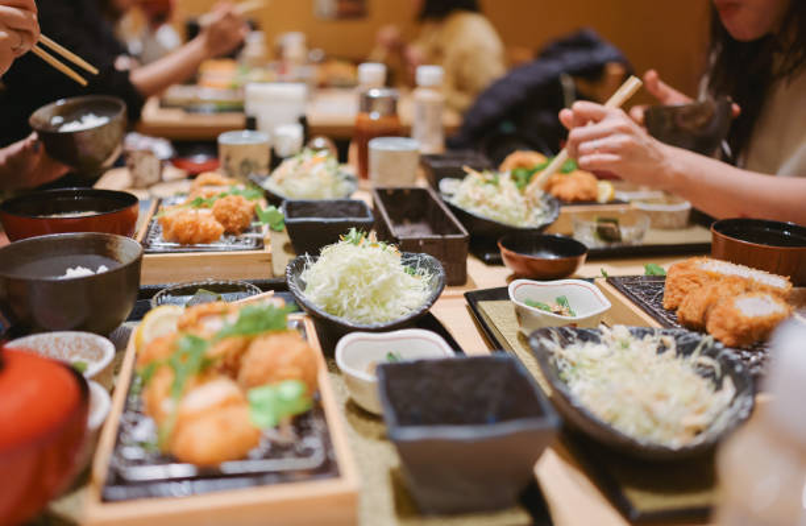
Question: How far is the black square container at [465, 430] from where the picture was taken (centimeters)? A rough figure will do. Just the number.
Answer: 56

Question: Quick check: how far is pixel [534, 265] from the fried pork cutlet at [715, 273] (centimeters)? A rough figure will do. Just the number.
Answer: 18

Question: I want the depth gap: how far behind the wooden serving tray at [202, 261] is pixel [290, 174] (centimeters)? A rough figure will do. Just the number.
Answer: 26

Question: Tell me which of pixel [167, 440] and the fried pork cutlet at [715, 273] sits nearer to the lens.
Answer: pixel [167, 440]

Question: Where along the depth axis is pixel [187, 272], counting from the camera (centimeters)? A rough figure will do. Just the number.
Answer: 90

